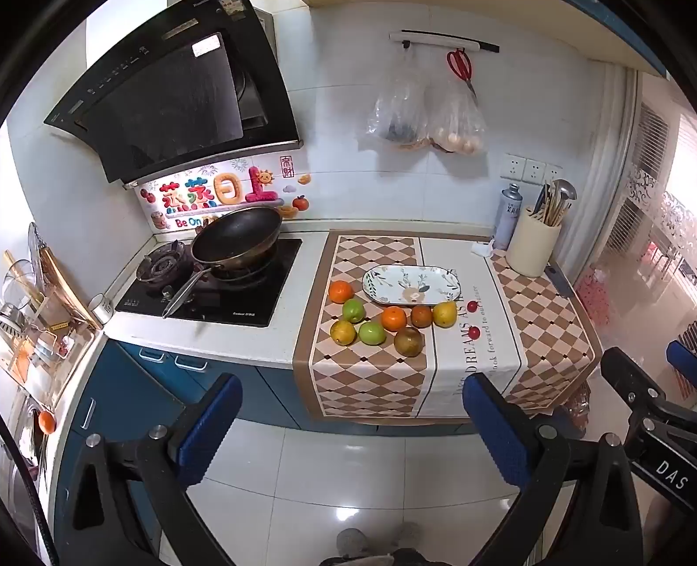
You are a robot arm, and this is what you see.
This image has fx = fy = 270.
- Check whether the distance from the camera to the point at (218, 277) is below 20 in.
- nope
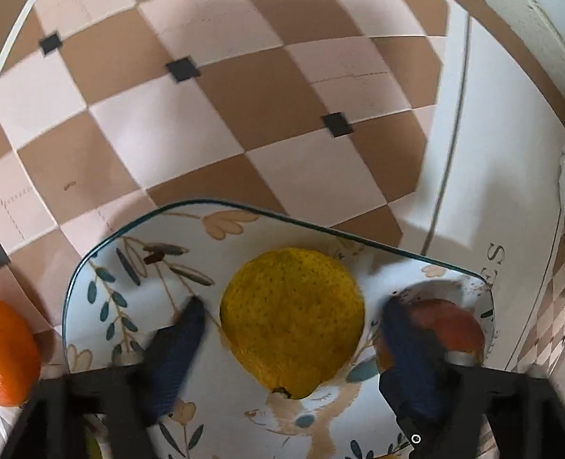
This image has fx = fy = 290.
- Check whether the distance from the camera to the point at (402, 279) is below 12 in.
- yep
